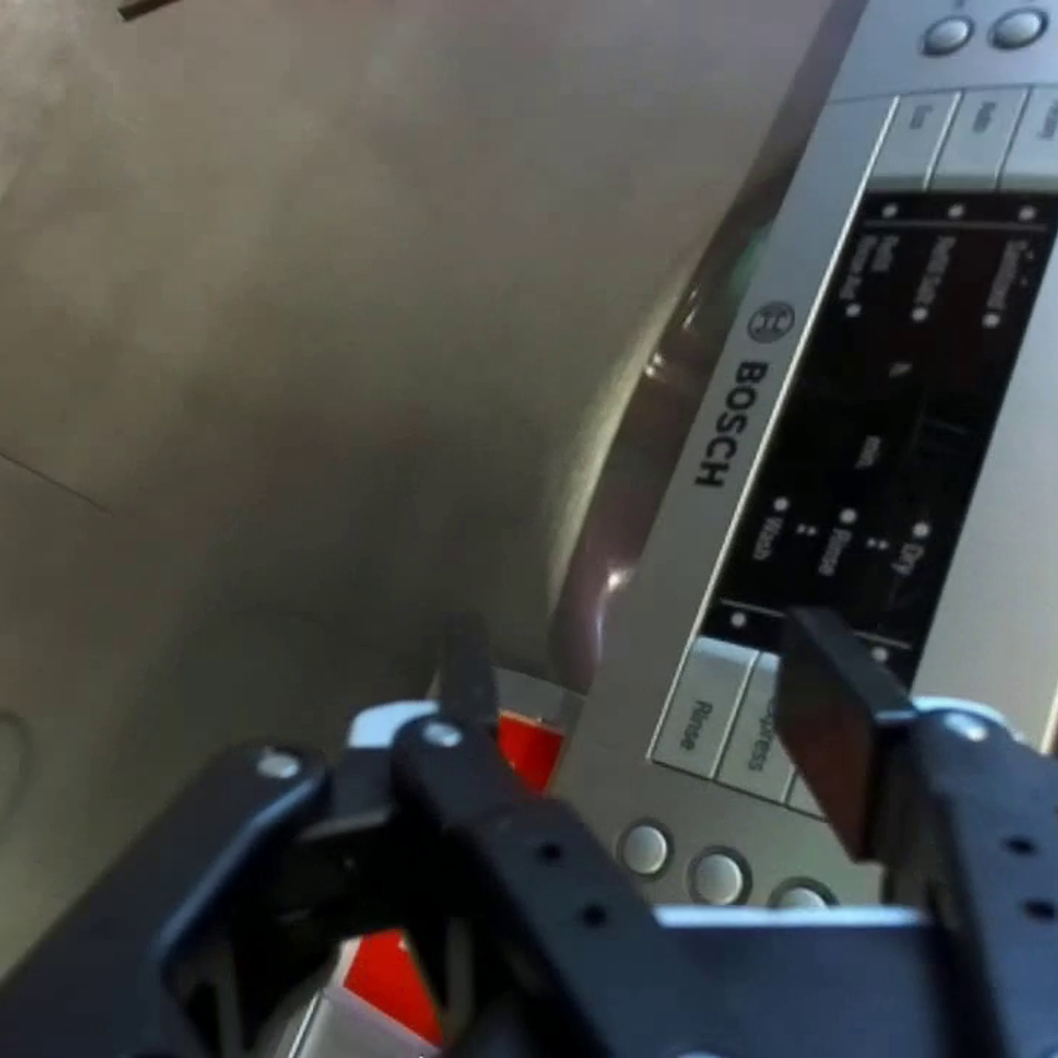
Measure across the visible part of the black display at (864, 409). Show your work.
Actual size ≈ 4.7 cm
Edges: (790, 385), (986, 448)
Size in the image = √((986 - 790)² + (448 - 385)²) = 206 px
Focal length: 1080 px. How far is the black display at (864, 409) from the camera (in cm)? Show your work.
Depth = focal length × actual size / size in the image = 1080 × 4.7 / 206 = 24.6 cm
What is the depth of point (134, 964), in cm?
8.8
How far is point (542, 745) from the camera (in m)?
0.267
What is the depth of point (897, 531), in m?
0.232
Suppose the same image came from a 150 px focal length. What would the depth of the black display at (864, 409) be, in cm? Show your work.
Depth = focal length × actual size / size in the image = 150 × 4.7 / 206 = 3.4 cm
